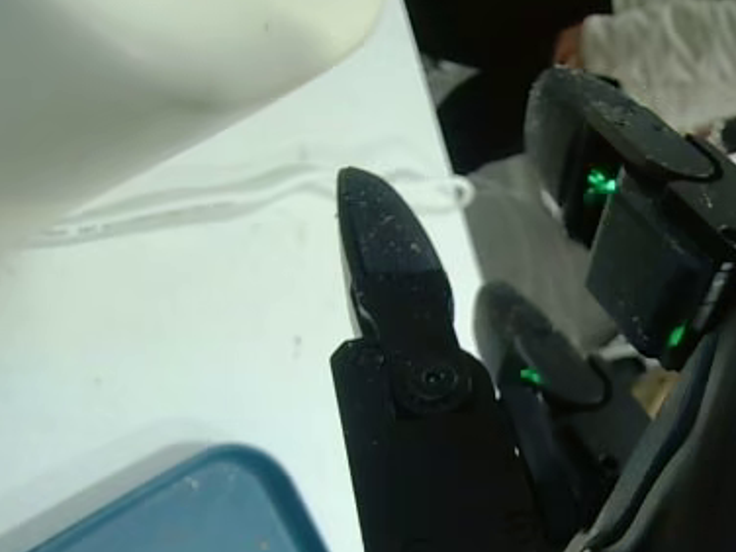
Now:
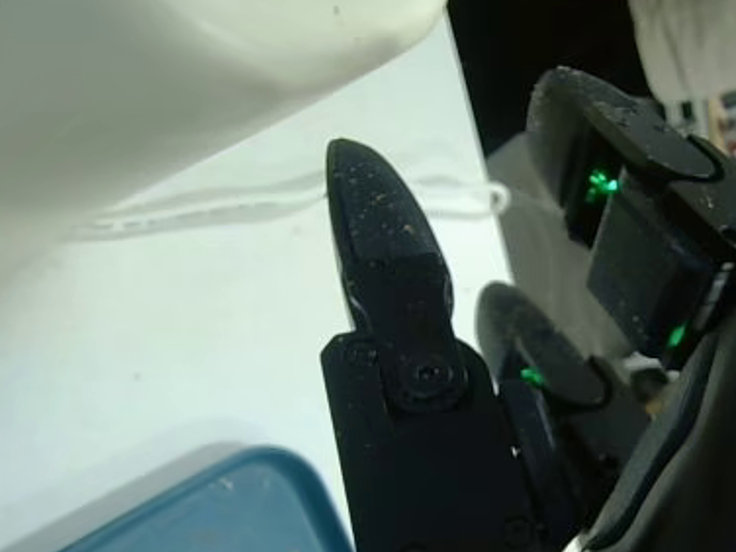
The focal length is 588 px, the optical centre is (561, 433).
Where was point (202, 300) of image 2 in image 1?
[161, 302]
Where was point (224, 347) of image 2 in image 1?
[185, 348]
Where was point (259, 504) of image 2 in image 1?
[227, 501]
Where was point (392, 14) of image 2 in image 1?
[322, 21]
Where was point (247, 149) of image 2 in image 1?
[203, 151]
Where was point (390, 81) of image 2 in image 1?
[348, 78]
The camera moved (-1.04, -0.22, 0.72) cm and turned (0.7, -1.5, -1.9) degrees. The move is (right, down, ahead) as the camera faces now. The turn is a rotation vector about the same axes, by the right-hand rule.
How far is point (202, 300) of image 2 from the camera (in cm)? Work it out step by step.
Same point in image 1: (161, 302)
Lens distortion: small
Without the rotation = (161, 302) rotated by (-0.7, 1.5, 1.9) degrees = (188, 299)
Parallax in x = 188 - 202 = -14 px
Pixels from centre = 188 - 561 = -373 px
Depth = (focal length × move right - pixels from centre × move ahead) / parallax = (588 × (-1.04) - (-373) × 0.72) / (-14) = (-611.52 - (-268.56)) / (-14) = -342.96 / (-14) = 24.5 cm
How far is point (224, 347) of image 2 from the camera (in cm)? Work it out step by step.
Same point in image 1: (185, 348)
Lens distortion: small
Without the rotation = (185, 348) rotated by (-0.7, 1.5, 1.9) degrees = (210, 345)
Parallax in x = 210 - 224 = -14 px
Pixels from centre = 210 - 561 = -351 px
Depth = (focal length × move right - pixels from centre × move ahead) / parallax = (588 × (-1.04) - (-351) × 0.72) / (-14) = (-611.52 - (-252.72)) / (-14) = -358.8 / (-14) = 25.6 cm
